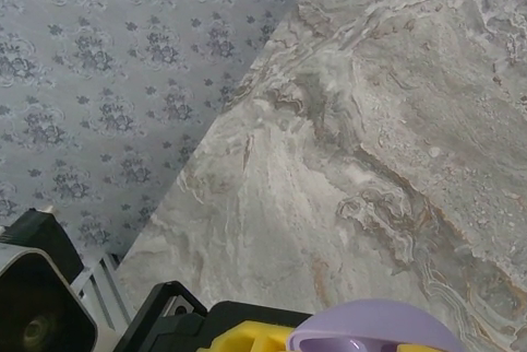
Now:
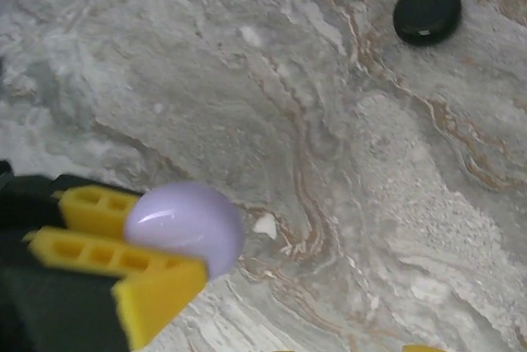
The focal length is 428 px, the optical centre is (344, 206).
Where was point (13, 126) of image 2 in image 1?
[275, 130]
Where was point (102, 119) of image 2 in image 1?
[367, 146]
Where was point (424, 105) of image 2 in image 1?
out of view
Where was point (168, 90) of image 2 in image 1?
[450, 134]
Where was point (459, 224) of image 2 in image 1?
out of view
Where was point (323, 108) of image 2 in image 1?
out of view
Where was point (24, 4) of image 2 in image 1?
[303, 16]
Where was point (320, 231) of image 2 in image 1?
out of view
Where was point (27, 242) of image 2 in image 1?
out of view
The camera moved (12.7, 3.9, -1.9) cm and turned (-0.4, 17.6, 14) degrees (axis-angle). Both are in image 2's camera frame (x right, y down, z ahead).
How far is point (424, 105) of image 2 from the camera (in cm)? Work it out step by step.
In image 1: out of view, so can't triangulate
Estimated depth ≈ 30.3 cm
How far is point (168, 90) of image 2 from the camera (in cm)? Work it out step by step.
In image 1: (450, 134)
Lens distortion: small
Corrected for the turn = (450, 134) rotated by (0.4, -17.6, -14) degrees = (297, 125)
Disparity in x = 297 − 168 = 129 px
Pixels from centre = 297 − 344 = -47 px
Depth = (focal length × move right − pixels from centre × move ahead) / disparity = (428 × 12.7 − (-47) × (-1.9)) / 129 = (5435.6 − 89.3) / 129 = 5346.3 / 129 = 41.4 cm
